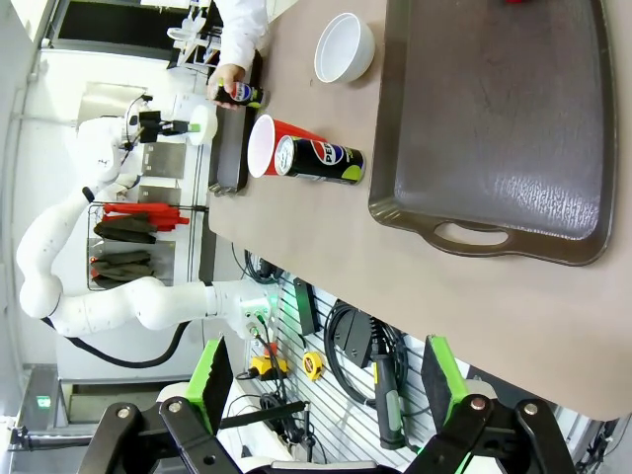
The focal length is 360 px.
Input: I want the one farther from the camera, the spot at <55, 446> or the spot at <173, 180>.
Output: My answer is the spot at <173, 180>.
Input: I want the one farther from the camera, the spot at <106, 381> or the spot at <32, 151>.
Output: My answer is the spot at <106, 381>.
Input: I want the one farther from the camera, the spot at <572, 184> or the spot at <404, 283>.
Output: My answer is the spot at <404, 283>.
